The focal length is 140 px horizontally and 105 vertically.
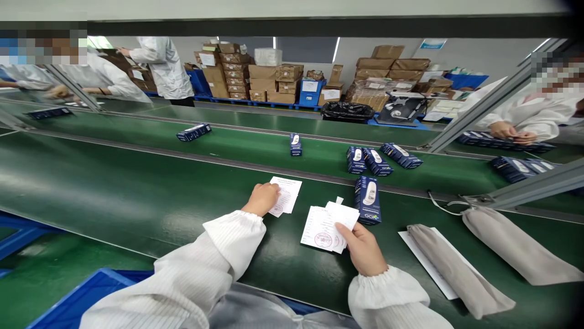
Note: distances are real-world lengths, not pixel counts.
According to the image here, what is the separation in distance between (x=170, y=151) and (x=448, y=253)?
36.64 inches

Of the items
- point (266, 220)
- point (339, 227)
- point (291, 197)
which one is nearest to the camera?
point (339, 227)

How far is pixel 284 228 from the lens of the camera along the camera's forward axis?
14.31 inches

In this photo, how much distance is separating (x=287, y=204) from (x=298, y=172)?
6.08 inches

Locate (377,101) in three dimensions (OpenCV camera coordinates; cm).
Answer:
(177.2, -168.1, 285.8)

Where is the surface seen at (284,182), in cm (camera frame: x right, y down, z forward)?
(-1.5, 7.4, 47.4)

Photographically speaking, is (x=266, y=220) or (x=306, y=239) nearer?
(x=306, y=239)

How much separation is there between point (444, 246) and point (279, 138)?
67.9 cm

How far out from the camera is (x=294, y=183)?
474 millimetres

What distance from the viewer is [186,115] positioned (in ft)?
5.92

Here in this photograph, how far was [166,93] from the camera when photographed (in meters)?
1.54

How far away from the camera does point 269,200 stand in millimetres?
336

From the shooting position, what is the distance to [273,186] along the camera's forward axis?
0.37m

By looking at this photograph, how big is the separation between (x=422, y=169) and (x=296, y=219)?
60.6 cm

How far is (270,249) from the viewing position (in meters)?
0.32

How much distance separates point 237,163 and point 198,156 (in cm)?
16.6

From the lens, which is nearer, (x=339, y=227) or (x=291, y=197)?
(x=339, y=227)

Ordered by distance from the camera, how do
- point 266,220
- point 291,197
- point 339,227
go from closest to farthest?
1. point 339,227
2. point 266,220
3. point 291,197

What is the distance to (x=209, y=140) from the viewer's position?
705 millimetres

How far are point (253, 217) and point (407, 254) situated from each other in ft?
1.19

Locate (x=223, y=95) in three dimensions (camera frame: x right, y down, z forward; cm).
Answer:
(-158.4, -226.0, 349.8)

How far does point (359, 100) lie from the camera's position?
9.725 ft
